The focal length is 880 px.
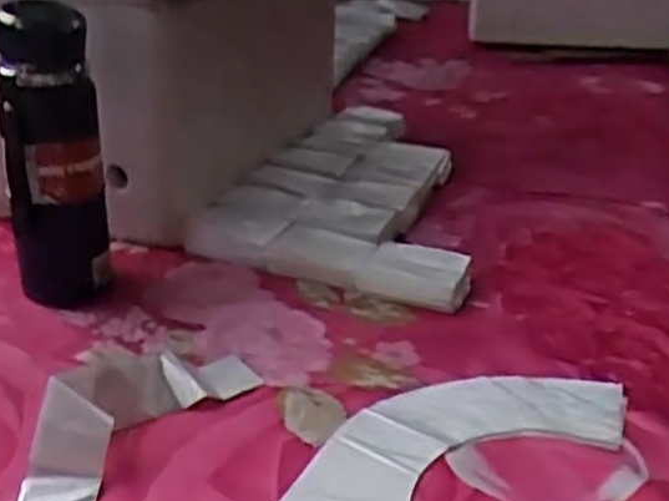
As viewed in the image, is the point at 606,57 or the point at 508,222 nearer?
the point at 508,222

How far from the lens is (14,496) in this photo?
52.1 cm

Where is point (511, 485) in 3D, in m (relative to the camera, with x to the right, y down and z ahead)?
(0.110, 0.147, 0.553)

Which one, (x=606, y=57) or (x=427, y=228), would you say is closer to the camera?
(x=427, y=228)

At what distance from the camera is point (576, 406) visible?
0.62 metres

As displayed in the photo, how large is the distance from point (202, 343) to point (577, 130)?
27.95 inches

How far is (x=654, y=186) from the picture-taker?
3.519 feet

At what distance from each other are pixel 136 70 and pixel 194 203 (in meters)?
0.16

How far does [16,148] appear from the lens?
66.2 centimetres

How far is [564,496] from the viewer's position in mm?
544

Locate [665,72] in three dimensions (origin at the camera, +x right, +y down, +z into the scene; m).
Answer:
(0.511, -0.274, 1.384)

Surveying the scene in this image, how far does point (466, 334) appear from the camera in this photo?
0.70m

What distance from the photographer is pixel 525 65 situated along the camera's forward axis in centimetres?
139.8

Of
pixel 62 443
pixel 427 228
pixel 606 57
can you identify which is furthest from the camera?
pixel 606 57

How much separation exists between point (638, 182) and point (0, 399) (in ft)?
2.47

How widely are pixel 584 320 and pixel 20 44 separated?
494mm

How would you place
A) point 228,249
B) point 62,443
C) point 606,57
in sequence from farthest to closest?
point 606,57 → point 228,249 → point 62,443

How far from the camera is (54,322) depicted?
2.268 ft

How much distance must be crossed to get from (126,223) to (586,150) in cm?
62.6

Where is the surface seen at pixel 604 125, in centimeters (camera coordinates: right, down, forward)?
(35.5, -16.5, 117.5)

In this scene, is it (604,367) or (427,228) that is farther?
(427,228)

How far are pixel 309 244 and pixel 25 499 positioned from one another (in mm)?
350

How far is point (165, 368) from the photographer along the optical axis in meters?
0.62
